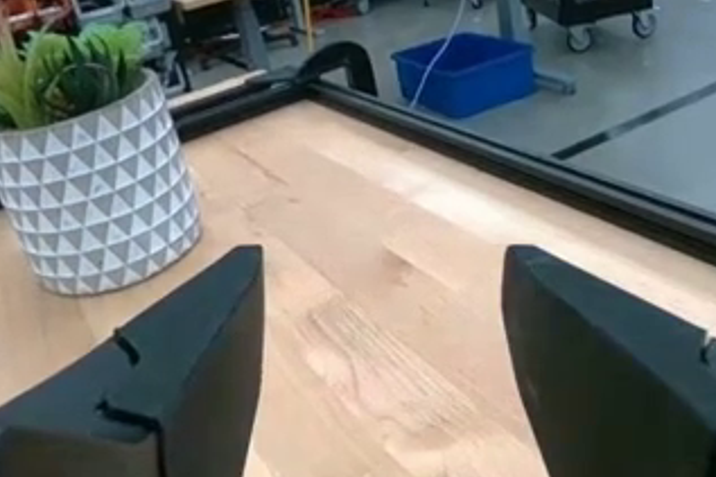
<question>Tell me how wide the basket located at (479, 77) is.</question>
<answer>0.52 m</answer>
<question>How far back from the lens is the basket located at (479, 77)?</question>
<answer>2.79 m</answer>
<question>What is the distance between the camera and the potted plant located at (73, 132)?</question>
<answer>0.46 m</answer>
